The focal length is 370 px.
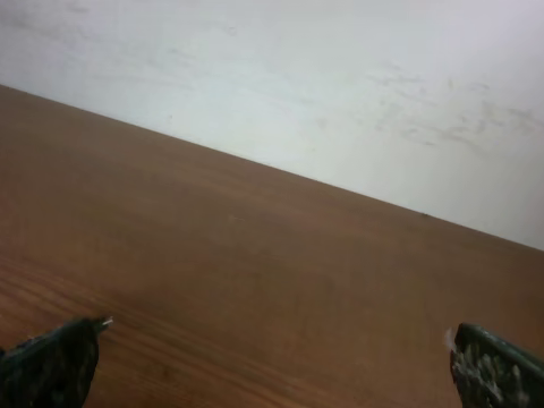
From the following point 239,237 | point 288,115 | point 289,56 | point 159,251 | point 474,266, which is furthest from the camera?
point 288,115

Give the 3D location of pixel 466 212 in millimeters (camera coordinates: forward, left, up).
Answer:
(593, -318, -14)

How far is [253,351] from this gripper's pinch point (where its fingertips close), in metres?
0.226

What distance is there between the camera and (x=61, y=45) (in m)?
0.663

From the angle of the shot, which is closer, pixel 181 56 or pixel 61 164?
pixel 61 164

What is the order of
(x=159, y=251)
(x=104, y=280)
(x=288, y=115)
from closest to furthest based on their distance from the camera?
(x=104, y=280), (x=159, y=251), (x=288, y=115)

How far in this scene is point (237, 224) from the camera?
465 millimetres

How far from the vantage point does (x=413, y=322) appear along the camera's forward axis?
0.374 metres

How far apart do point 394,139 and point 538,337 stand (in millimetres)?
322

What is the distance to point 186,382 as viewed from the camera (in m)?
0.269

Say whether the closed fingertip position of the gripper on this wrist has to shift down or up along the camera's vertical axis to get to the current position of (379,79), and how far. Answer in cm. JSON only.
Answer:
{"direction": "up", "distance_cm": 22.1}

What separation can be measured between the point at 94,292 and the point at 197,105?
402 mm

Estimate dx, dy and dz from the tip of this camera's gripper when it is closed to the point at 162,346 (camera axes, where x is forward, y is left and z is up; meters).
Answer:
(0.196, 0.087, -0.077)

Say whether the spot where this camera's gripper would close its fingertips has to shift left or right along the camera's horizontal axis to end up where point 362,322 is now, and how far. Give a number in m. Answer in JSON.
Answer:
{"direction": "right", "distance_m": 0.087}

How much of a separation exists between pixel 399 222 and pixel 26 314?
0.481 m

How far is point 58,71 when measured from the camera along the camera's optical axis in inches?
27.02

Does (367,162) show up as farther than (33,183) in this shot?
Yes

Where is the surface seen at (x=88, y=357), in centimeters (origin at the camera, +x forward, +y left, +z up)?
(9.1, 4.5, -3.8)

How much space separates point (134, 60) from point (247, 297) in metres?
0.489

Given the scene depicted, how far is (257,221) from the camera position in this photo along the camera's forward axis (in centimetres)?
48.3

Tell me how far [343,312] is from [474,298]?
18.2 cm

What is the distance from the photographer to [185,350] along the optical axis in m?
0.291

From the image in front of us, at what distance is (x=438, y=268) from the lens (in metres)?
0.474

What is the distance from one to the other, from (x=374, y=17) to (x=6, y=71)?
0.693m

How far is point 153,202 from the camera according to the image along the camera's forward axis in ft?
1.544

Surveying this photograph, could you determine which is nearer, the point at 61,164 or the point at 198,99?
the point at 61,164

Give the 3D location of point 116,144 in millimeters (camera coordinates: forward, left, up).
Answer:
(597, 252, 96)
